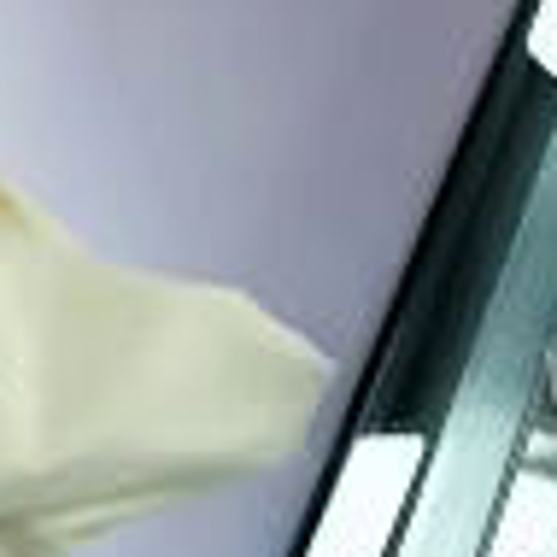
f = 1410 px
> I need to know which is nearer the camera, point (x=155, y=425) or point (x=471, y=85).
point (x=155, y=425)
> Which of the two, point (x=425, y=530) or point (x=49, y=337), is further from the camera?
point (x=425, y=530)
> what depth is point (x=184, y=172) at
465 millimetres
> Less than 1000 millimetres between the lens and point (x=137, y=290)?
yes
> Tell me how far into the scene point (x=249, y=448) sits, measured from the camera.
474 millimetres
